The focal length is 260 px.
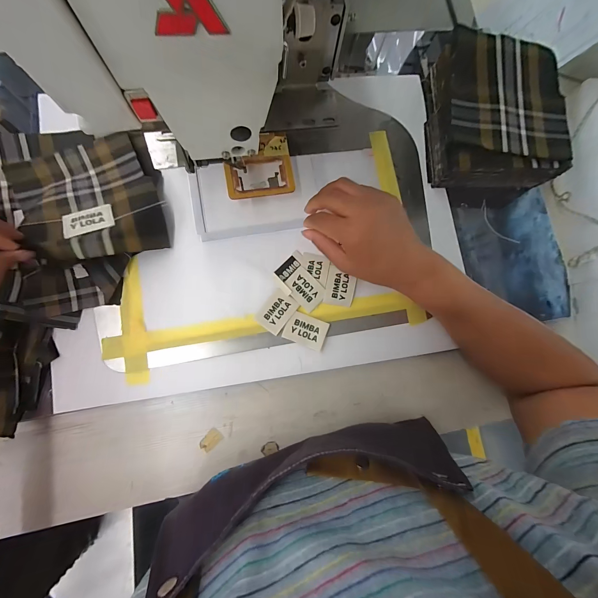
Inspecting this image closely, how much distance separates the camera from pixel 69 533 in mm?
430

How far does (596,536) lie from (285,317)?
0.27 m

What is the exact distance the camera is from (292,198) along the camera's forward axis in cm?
33.7

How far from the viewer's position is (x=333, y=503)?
0.20 m

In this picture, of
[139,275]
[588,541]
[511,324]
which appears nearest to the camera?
[588,541]

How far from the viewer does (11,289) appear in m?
0.28

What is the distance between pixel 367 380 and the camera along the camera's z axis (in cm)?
33.2

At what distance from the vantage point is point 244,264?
12.73 inches

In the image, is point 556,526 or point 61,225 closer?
point 556,526

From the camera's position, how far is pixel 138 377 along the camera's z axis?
29.2 centimetres

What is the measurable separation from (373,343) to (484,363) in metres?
0.12

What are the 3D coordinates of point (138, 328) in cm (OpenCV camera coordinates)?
(-18.1, 3.4, 29.7)

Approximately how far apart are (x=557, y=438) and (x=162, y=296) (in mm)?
409

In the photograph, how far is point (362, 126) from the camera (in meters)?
0.36

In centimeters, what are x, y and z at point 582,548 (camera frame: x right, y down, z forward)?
(15.7, 13.8, 14.5)

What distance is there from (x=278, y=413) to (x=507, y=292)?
13.36 inches

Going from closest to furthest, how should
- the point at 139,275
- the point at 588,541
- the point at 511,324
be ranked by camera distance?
the point at 588,541 < the point at 511,324 < the point at 139,275

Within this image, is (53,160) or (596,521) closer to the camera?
(596,521)

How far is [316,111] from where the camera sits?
34.6cm

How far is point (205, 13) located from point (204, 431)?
0.36 metres

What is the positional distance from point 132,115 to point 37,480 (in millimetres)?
382

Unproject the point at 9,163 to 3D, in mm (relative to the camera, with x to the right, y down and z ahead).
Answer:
(-335, -158, 304)

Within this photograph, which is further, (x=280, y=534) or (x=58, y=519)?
(x=58, y=519)
